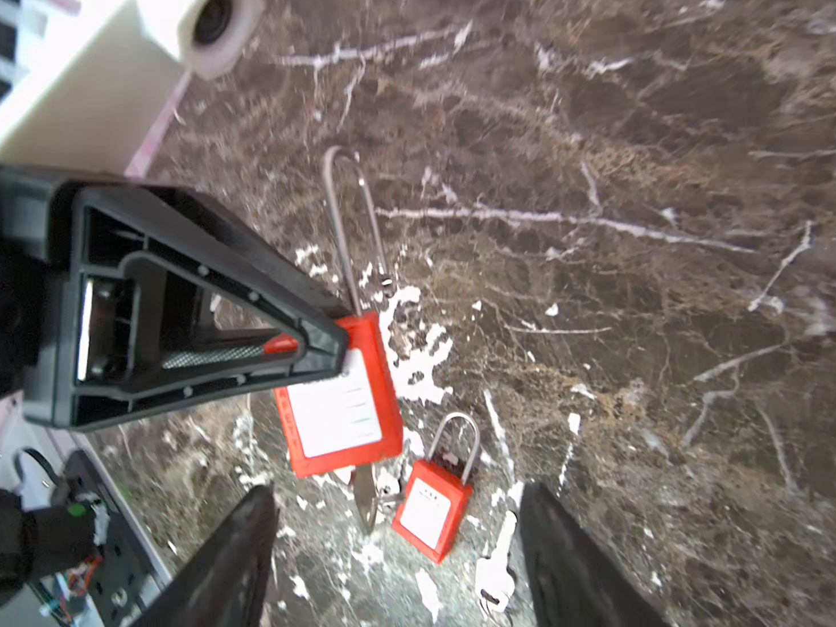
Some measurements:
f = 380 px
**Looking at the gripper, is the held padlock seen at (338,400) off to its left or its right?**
left

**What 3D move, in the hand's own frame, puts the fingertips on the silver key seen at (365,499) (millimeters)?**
left: 19; down: 176; forward: 129

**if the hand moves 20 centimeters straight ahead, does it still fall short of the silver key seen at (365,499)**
No

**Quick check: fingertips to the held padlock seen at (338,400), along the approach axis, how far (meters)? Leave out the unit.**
0.037

